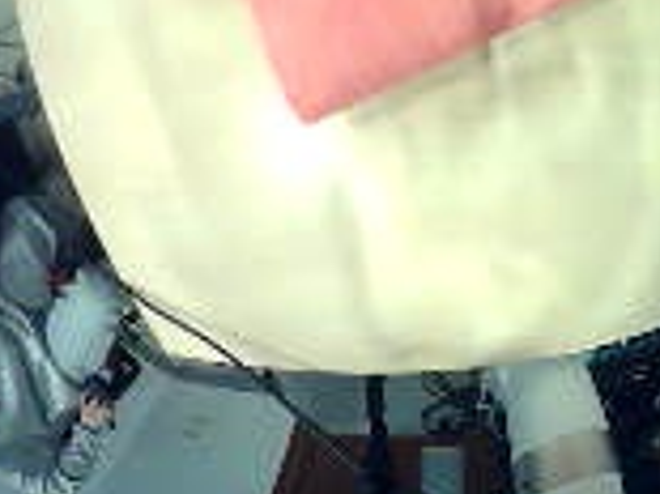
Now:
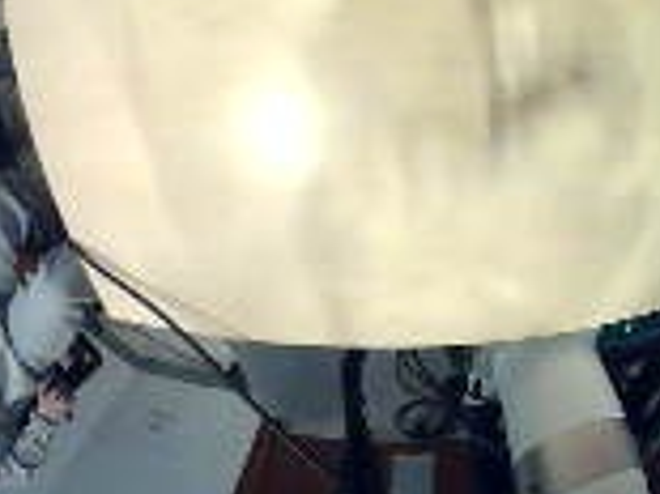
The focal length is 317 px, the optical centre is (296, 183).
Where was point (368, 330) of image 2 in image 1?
[391, 358]
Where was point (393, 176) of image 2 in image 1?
[407, 249]
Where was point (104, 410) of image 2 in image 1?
[144, 417]
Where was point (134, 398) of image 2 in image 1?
[172, 404]
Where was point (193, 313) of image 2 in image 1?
[244, 347]
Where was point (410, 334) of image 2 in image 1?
[426, 360]
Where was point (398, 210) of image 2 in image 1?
[412, 273]
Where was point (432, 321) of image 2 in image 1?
[443, 350]
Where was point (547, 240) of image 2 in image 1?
[537, 288]
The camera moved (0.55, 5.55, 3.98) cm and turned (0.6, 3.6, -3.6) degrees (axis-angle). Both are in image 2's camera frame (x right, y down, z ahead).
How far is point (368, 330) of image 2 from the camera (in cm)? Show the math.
Match in image 1: (391, 358)
Lens distortion: too large to triangulate
Estimated depth: about 22.0 cm
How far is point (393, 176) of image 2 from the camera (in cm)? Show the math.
Match in image 1: (407, 249)
Lens distortion: small
Without the rotation = (407, 249) rotated by (-0.6, -3.6, 3.6) degrees = (381, 257)
Shift in y = 257 - 176 = 81 px
Pixels from centre = 257 - 183 = 74 px
Depth = (focal length * move down - pixels from centre * move ahead) / shift = (317 * 5.55 - 74 * 3.98) / 81 = (1759.35 - 294.52) / 81 = 1464.83 / 81 = 18.1 cm
